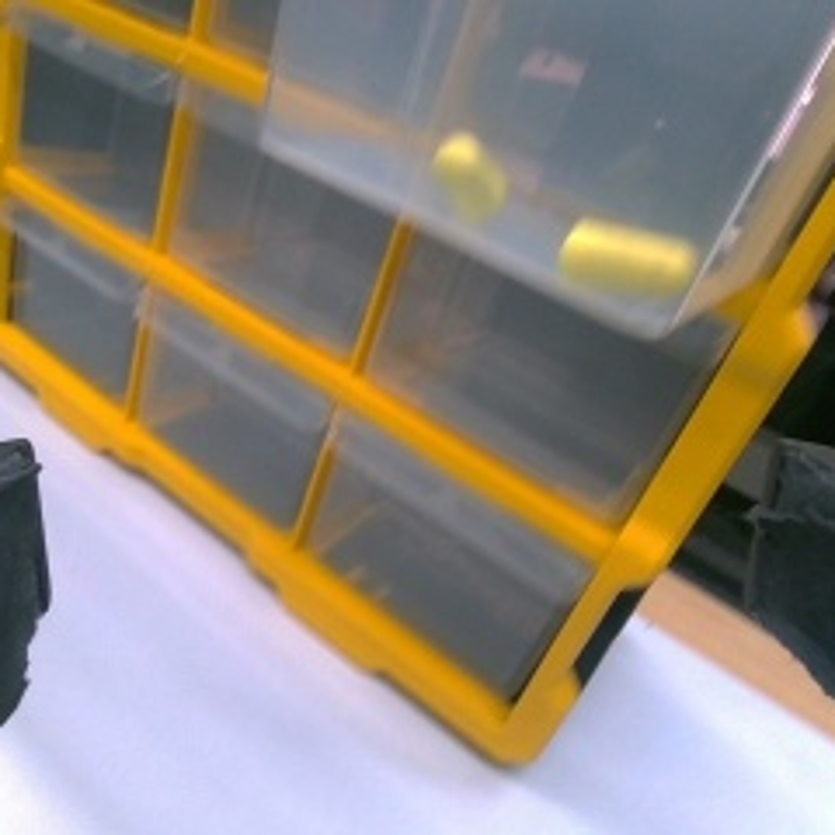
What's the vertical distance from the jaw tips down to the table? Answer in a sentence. The drop is 7.8 inches.
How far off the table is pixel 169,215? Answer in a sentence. Its height is 5.5 inches.
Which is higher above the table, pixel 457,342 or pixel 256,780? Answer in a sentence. It's pixel 457,342.
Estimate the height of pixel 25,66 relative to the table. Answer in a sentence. It's 6.8 inches up.
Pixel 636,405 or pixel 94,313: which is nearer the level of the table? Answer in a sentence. Pixel 94,313 is lower.
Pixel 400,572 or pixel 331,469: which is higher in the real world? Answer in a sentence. It's pixel 331,469.
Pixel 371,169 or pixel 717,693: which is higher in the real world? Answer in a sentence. Pixel 371,169 is higher.
